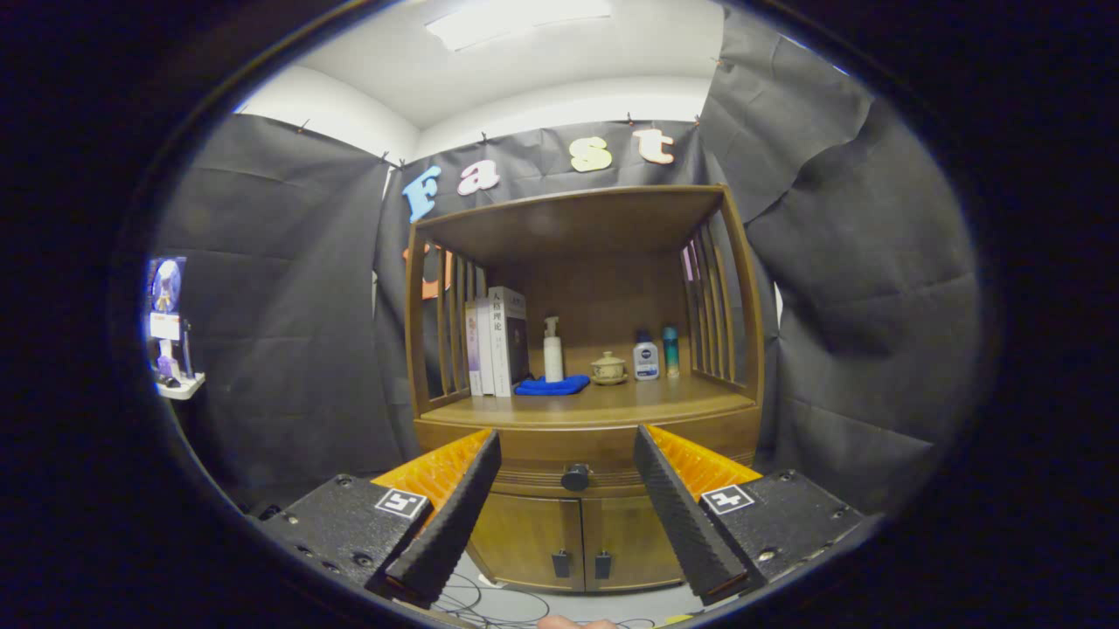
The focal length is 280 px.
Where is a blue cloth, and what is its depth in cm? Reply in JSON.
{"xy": [534, 387], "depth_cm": 58.7}
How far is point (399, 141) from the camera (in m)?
1.352
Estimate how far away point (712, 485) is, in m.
0.074
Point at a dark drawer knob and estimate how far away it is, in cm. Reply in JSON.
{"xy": [577, 477], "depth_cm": 30.1}
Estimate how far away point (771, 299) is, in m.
0.889
